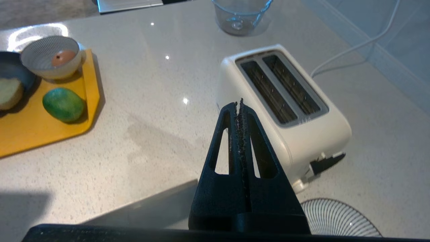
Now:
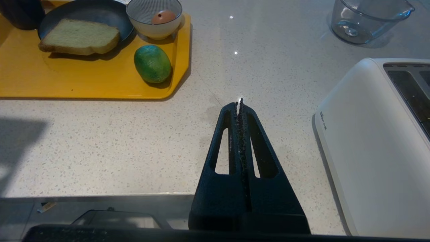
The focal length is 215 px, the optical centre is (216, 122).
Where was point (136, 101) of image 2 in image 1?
[59, 142]
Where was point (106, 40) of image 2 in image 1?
[8, 94]
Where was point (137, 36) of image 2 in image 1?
[43, 80]
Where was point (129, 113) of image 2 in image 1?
[55, 154]
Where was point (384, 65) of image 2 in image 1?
[236, 60]
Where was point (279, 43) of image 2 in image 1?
[179, 52]
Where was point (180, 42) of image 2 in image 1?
[86, 76]
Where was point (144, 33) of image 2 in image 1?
[49, 77]
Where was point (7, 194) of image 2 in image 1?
out of view
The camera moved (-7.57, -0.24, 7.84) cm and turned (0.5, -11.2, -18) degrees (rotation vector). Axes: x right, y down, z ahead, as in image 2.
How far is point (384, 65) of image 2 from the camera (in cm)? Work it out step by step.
Same point in image 1: (236, 60)
Lens distortion: small
Without the rotation = (236, 60) rotated by (-0.5, 11.2, 18) degrees = (298, 76)
Parallax in x = 298 − 384 = -86 px
Pixels from centre = 298 − 216 = 82 px
Depth = (focal length × move right − pixels from centre × move ahead) ÷ parallax = (215 × (-7.57) − 82 × 7.84) ÷ (-86) = (-1627.55 − 642.88) ÷ (-86) = -2270.43 ÷ (-86) = 26.4 cm
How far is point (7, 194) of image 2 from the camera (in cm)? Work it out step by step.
Same point in image 1: out of view, so can't triangulate
Depth ≈ 29.9 cm
